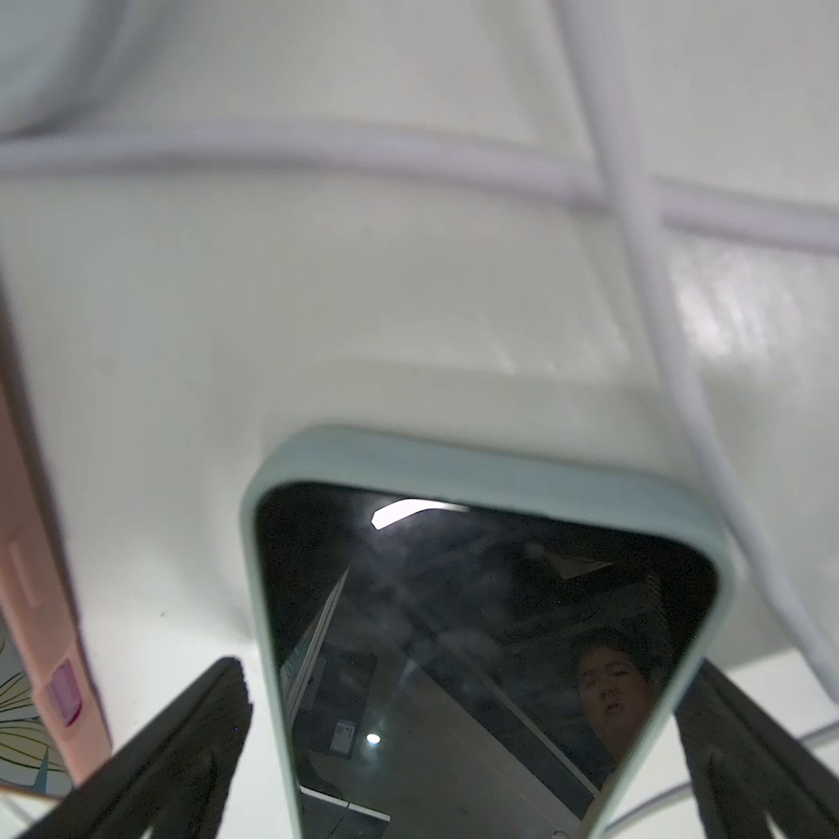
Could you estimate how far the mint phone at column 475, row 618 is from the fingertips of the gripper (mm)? 28
